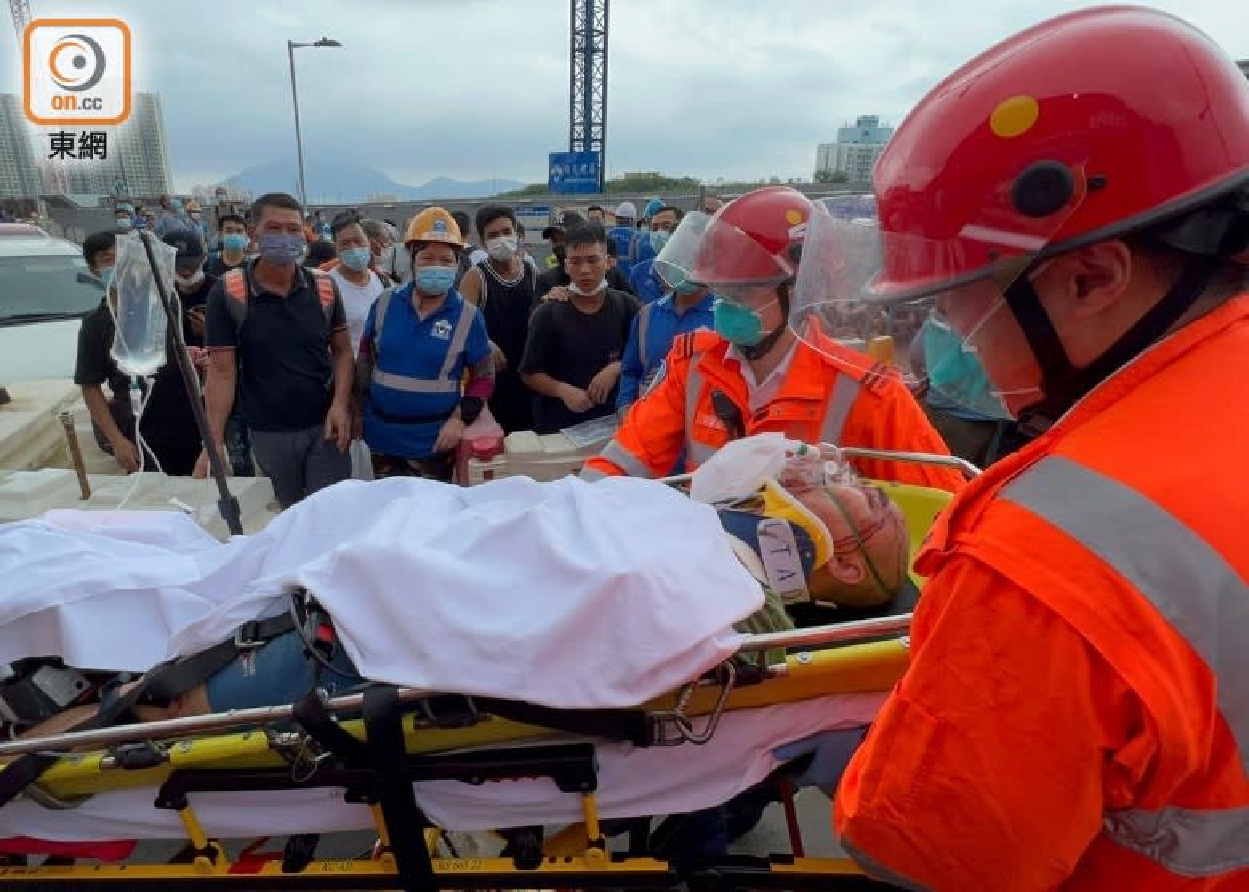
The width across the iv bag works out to 0.10m.
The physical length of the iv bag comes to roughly 0.25m.
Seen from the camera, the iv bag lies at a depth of 1.58m.
